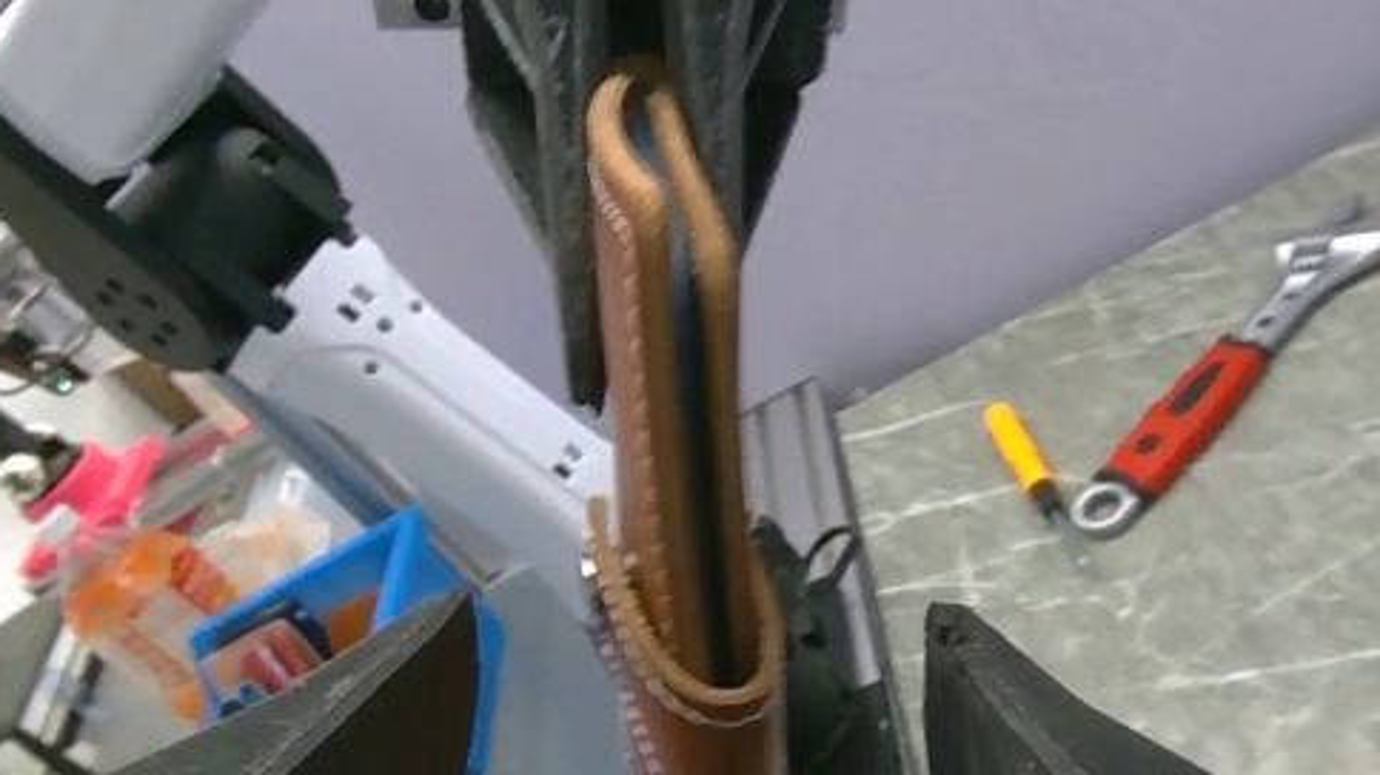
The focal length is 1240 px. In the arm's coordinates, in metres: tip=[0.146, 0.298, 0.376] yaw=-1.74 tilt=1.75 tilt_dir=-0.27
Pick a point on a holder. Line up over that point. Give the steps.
Holder: at (674, 508)
Spot straight below the gripper: below the image
Offset right in the image: about 0.019 m
Offset up in the image: about -0.022 m (as if seen from straight overhead; perspective puts the point's pixel above the landing spot)
Image right, in the arm's axes = (cos(yaw), sin(yaw)) = (cos(-1.74), sin(-1.74)) = (-0.168, -0.986)
Image up, in the arm's axes = (-sin(yaw), cos(yaw)) = (0.986, -0.168)
Move = offset right * image right + offset up * image up = 0.019 * (-0.168, -0.986) + (-0.022) * (0.986, -0.168) = (-0.025, -0.015) m
New position = tip + move = (0.146, 0.298) + (-0.025, -0.015) = (0.121, 0.283) m
Length of the move = sqrt((-0.025)^2 + (-0.015)^2) = 0.029 m
Lined up before the move (within 0.02 m)? 0.029 >= 0.02, so no
